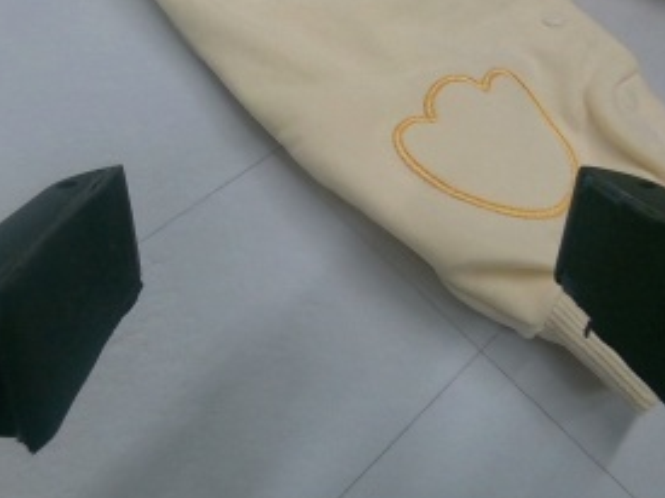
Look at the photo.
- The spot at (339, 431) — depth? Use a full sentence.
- The z-distance from the camera to the spot at (339, 431) is 13.8 centimeters.
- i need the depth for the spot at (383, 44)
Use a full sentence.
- Relative to the camera, the spot at (383, 44) sits at a depth of 17.9 centimeters.
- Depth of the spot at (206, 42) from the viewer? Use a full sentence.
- The z-distance from the camera to the spot at (206, 42) is 18.0 centimeters.
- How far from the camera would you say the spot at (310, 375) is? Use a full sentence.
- The spot at (310, 375) lies at roughly 14.4 centimeters from the camera.
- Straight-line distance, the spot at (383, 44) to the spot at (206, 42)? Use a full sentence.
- The straight-line distance between the spot at (383, 44) and the spot at (206, 42) is 6.1 centimeters.
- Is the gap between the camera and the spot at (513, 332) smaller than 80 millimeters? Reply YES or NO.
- NO
